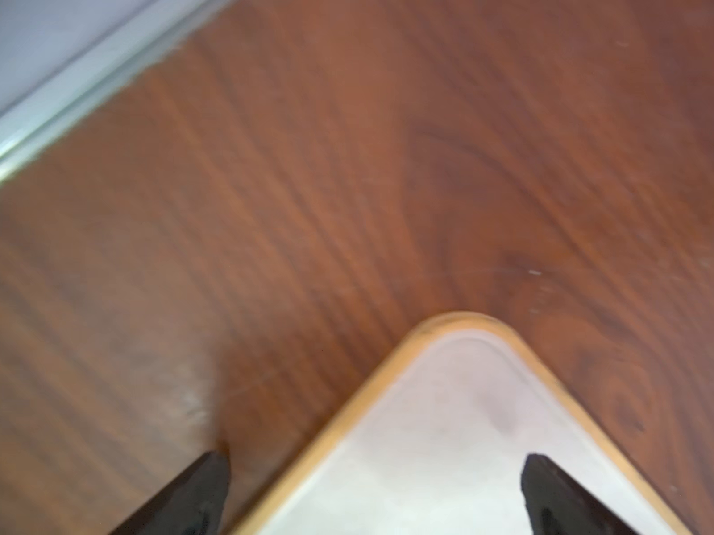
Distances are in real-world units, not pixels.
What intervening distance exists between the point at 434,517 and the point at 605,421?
74 millimetres

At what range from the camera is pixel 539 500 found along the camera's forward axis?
0.077 meters

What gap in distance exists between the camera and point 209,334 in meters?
0.097

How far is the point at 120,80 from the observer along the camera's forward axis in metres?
0.098

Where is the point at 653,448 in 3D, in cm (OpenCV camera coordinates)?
(11.9, 6.8, 11.1)

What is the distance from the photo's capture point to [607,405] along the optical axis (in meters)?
0.108

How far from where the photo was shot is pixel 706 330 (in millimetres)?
112

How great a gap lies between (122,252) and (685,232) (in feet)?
0.654

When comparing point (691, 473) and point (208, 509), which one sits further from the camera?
point (691, 473)

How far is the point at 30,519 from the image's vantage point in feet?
0.307

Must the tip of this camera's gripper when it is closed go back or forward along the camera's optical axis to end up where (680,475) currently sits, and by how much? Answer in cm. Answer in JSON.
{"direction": "forward", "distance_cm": 1.9}

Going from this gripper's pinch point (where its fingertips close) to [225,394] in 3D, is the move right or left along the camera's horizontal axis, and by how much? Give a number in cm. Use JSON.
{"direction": "left", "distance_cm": 4.7}

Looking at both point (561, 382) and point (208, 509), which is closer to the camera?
point (208, 509)

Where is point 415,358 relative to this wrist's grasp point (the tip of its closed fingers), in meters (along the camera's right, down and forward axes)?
(0.015, -0.026, 0.008)

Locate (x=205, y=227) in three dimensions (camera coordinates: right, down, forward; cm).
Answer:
(-4.7, -1.1, 9.8)

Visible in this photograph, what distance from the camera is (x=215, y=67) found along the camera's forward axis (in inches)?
3.90

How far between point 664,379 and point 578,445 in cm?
4.5

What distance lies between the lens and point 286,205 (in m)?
0.100

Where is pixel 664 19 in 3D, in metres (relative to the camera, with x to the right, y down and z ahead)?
(0.113, -0.085, 0.108)

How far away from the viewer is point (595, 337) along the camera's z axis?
10.8 centimetres

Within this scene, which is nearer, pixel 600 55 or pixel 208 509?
pixel 208 509

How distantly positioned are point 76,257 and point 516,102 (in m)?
0.150

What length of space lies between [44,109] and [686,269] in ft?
0.743

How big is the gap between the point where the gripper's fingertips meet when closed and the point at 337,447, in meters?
0.013

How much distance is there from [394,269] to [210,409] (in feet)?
0.240
